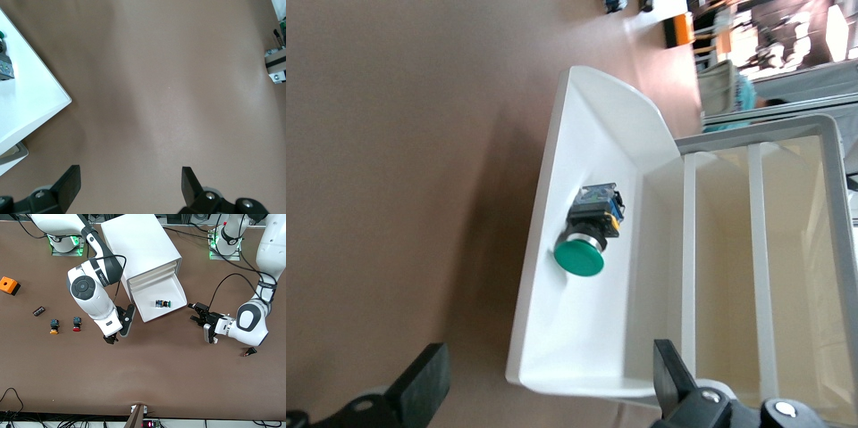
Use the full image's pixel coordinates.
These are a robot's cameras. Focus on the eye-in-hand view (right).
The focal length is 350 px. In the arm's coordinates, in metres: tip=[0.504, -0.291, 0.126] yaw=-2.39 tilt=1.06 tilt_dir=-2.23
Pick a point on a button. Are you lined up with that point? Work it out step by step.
Button: pixel (589, 230)
Going straight down, the gripper lands at: (385, 318)
Gap right in the image ~ 0.095 m
Gap up in the image ~ 0.058 m
Image right, in the arm's axes = (cos(yaw), sin(yaw)) = (cos(-2.39), sin(-2.39)) = (-0.731, -0.683)
Image up, in the arm's axes = (-sin(yaw), cos(yaw)) = (0.683, -0.731)
Move = gap right * image right + gap up * image up = 0.095 * (-0.731, -0.683) + 0.058 * (0.683, -0.731) = (-0.030, -0.107) m
New position = tip + move = (0.504, -0.291) + (-0.030, -0.107) = (0.474, -0.398) m
Length of the move = sqrt((-0.030)**2 + (-0.107)**2) = 0.111 m
Lined up (within 0.02 m)? 0.111 >= 0.02, so no
